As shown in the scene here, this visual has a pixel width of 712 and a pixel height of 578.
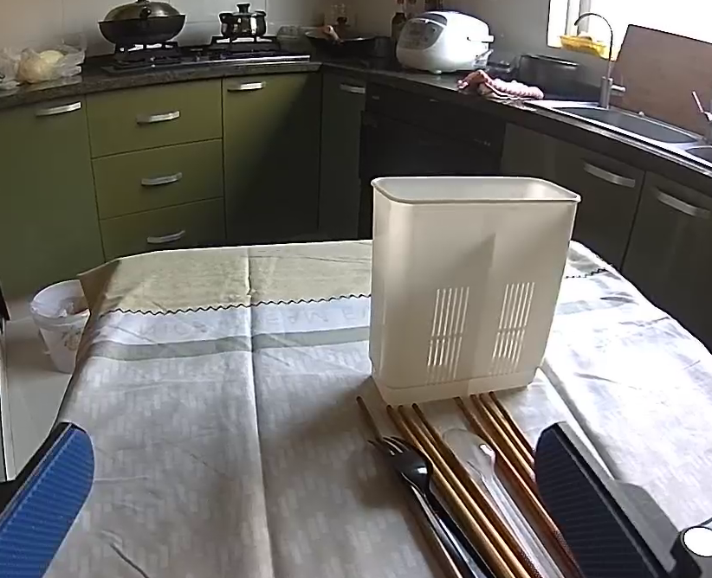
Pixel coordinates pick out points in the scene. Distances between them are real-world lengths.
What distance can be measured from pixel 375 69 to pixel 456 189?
4.773 feet

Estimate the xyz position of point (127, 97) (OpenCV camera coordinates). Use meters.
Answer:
(-0.727, -0.621, 1.527)

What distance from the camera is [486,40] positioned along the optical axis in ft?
5.461

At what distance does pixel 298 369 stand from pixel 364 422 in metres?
0.079

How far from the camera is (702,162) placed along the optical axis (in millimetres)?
904

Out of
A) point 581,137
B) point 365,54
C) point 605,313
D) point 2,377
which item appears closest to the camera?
point 605,313

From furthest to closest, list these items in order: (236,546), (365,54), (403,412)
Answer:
(365,54)
(403,412)
(236,546)

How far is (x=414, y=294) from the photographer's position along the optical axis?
34.9 cm

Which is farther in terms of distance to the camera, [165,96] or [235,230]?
[235,230]

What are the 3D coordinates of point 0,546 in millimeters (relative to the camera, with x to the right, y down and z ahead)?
(-58, 44, 67)

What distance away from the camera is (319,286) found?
0.548 meters

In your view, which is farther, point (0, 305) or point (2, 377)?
point (0, 305)

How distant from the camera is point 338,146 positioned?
1919 millimetres

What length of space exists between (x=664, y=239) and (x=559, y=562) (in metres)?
0.889

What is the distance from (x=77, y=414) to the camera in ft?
1.158

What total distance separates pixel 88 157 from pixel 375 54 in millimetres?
1174

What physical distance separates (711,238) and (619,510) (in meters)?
1.022

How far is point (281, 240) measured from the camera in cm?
213.8

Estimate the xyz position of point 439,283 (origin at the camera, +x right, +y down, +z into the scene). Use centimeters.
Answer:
(5.5, -0.4, 34.9)

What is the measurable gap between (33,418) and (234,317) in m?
1.146

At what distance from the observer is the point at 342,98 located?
179.6 centimetres

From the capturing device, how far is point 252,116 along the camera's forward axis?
1808mm

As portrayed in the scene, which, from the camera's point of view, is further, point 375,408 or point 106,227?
point 106,227
